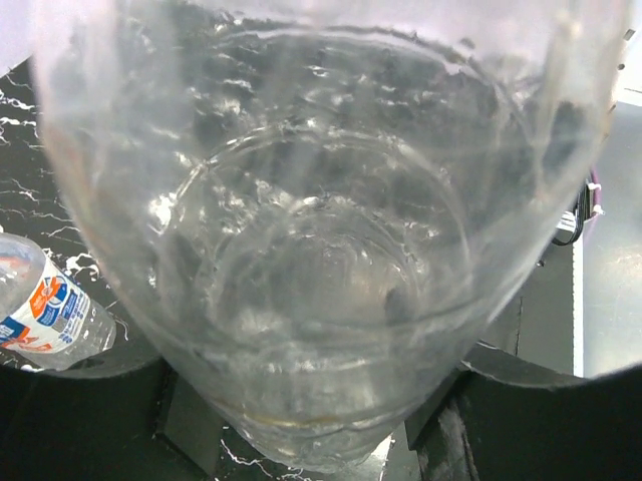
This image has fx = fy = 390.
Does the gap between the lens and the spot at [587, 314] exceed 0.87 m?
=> no
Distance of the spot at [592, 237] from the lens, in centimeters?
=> 49.6 cm
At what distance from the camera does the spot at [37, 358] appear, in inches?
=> 12.8 in
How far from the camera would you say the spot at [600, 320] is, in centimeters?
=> 43.2 cm
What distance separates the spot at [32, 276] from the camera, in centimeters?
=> 26.9 cm
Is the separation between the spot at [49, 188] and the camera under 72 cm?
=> yes
